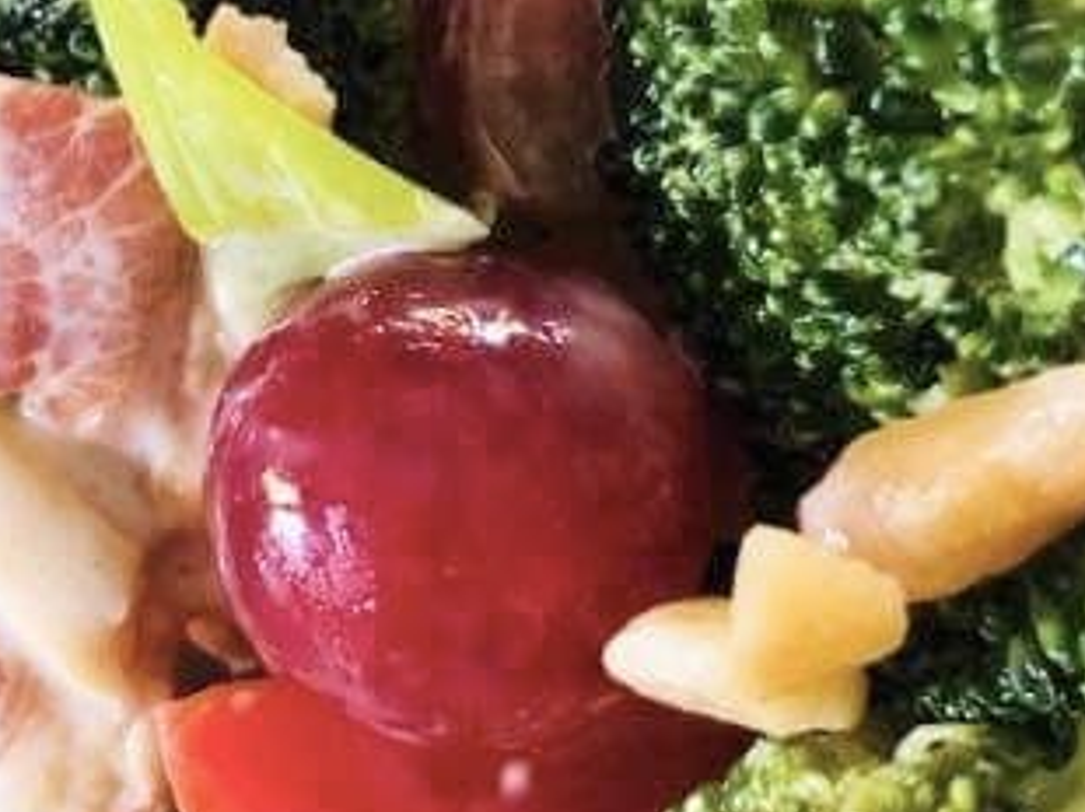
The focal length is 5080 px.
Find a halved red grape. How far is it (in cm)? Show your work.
Position in the image: (460, 491)
Opposite edges: (225, 593), (705, 390)
Apparent size = sqrt((705 - 225)^2 + (593 - 390)^2) = 521 px
Actual size: about 2.1 cm
Distance = focal length * actual size / apparent size = 5080 * 2.1 / 521 = 20.5 cm
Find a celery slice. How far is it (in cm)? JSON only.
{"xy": [253, 159], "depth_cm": 20.4}
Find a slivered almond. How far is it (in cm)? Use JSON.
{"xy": [1016, 463], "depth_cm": 19.5}
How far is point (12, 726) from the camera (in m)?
0.215
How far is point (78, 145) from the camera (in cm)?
21.0
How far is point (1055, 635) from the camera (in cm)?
19.6
